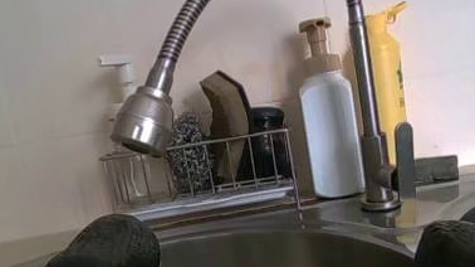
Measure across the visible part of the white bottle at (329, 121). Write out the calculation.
True size ≈ 18.6 cm
Endpoints: (315, 19), (341, 197)
Apparent size = √((341 - 315)² + (197 - 19)²) = 180 px
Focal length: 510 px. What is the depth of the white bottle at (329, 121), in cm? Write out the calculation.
Depth = focal length × true size / apparent size = 510 × 18.6 / 180 = 52.7 cm
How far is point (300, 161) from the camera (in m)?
0.566
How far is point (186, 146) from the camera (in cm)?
51.8
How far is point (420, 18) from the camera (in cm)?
57.4
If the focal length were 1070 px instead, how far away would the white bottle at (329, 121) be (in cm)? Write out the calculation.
Depth = focal length × true size / apparent size = 1070 × 18.6 / 180 = 110.6 cm
